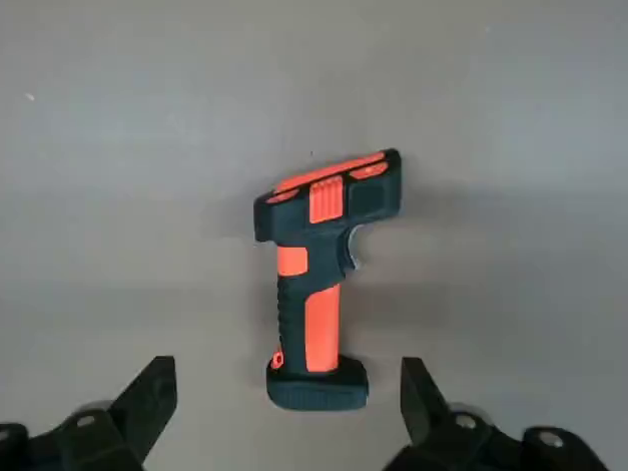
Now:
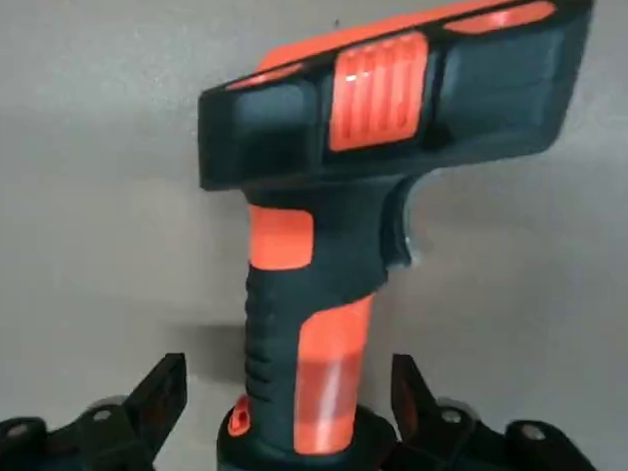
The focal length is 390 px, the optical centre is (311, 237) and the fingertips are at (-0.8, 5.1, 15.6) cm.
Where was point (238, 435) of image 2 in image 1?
[277, 368]
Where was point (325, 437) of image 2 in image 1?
[321, 361]
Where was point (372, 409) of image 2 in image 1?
[350, 357]
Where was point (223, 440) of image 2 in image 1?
[269, 370]
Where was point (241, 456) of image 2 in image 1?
[278, 375]
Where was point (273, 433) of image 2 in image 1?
[295, 361]
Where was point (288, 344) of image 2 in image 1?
[299, 312]
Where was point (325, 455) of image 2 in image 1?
[322, 371]
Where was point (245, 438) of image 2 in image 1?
[281, 367]
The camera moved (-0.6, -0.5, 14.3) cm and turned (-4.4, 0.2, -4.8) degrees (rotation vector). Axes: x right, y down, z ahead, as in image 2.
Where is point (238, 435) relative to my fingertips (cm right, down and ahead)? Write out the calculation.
Match in image 1: (277, 368)
Lens distortion: small
With the camera's turn undone = (277, 368) rotated by (4.4, -0.2, 4.8) degrees = (267, 332)
Parallax in y = 332 − 435 = -103 px
Pixels from centre = 332 − 237 = 95 px
Depth = (focal length × move down − pixels from centre × move ahead) / parallax = (390 × (-0.5) − 95 × 14.3) / (-103) = (-195 − 1358.5) / (-103) = -1553.5 / (-103) = 15.1 cm
Right of the camera = (x − centre x) × depth / focal length = (238 − 311) × 15.1 / 390 = -2.8 cm
Down from the camera = (y − centre y) × depth / focal length = (435 − 237) × 15.1 / 390 = 7.7 cm
From the fingertips = (right, down, depth) − fingertips = (-2.8, 7.7, 15.1) − (-0.8, 5.1, 15.6) = (-2.0, 2.6, -0.5) cm
If I closed now, would that point be between the fingertips? no
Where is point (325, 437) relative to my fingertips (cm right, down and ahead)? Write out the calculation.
Match in image 1: (321, 361)
Lens distortion: small
With the camera's turn undone = (321, 361) rotated by (4.4, -0.2, 4.8) degrees = (310, 329)
Parallax in y = 329 − 437 = -108 px
Pixels from centre = 329 − 237 = 92 px
Depth = (focal length × move down − pixels from centre × move ahead) / parallax = (390 × (-0.5) − 92 × 14.3) / (-108) = (-195 − 1315.6) / (-108) = -1510.6 / (-108) = 14.0 cm
Right of the camera = (x − centre x) × depth / focal length = (325 − 311) × 14.0 / 390 = 0.5 cm
Down from the camera = (y − centre y) × depth / focal length = (437 − 237) × 14.0 / 390 = 7.2 cm
From the fingertips = (right, down, depth) − fingertips = (0.5, 7.2, 14.0) − (-0.8, 5.1, 15.6) = (1.3, 2.1, -1.6) cm
If I closed now, would that point be between the fingertips? no
